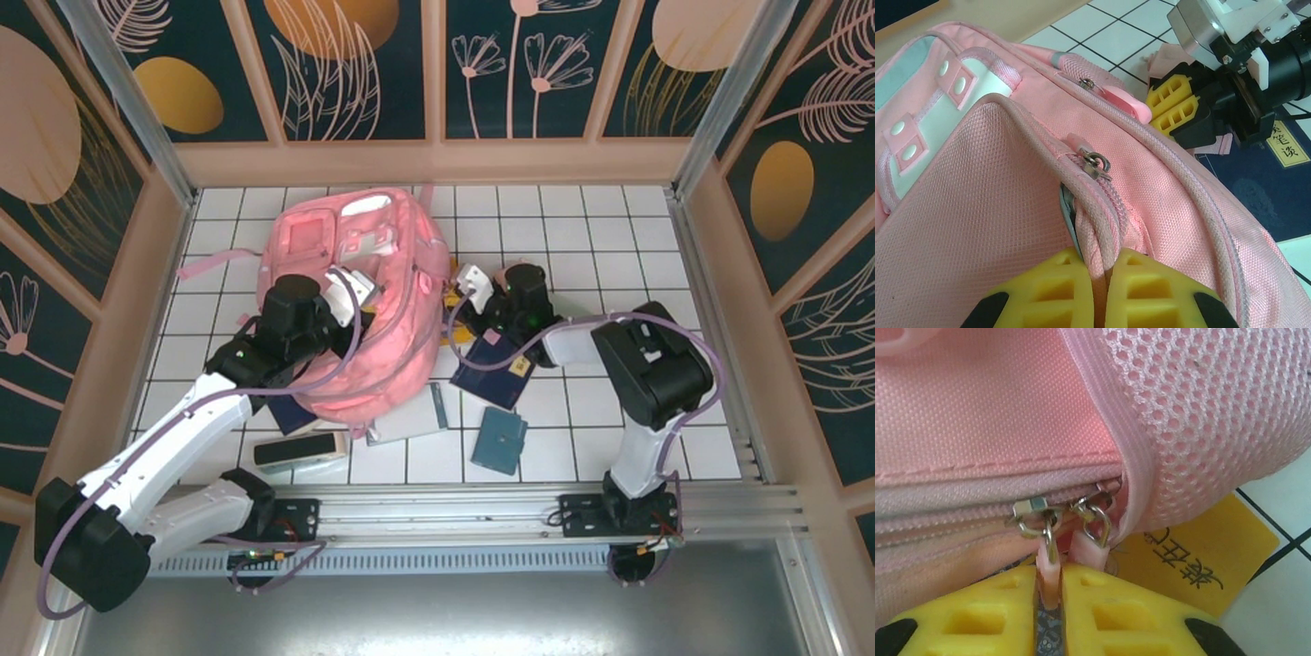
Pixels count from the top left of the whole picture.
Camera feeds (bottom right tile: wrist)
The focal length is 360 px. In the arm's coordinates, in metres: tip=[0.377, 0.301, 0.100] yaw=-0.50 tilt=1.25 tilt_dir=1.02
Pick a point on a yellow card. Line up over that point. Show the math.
Yellow card: at (1197, 571)
Going straight down, the gripper lands at: (1050, 584)
Offset right in the picture ≈ 0.086 m
Offset up in the picture ≈ 0.043 m
Picture right, in the arm's axes = (cos(yaw), sin(yaw)) = (cos(-0.50), sin(-0.50)) = (0.878, -0.479)
Picture up, in the arm's axes = (-sin(yaw), cos(yaw)) = (0.479, 0.878)
Move = offset right × picture right + offset up × picture up = 0.086 × (0.878, -0.479) + 0.043 × (0.479, 0.878) = (0.096, -0.003) m
Goal = tip + move = (0.377, 0.301) + (0.096, -0.003) = (0.473, 0.298) m
Length of the move = √(0.096² + (-0.003)²) = 0.096 m
Lined up already (within 0.02 m)? 0.096 ≥ 0.02, so no
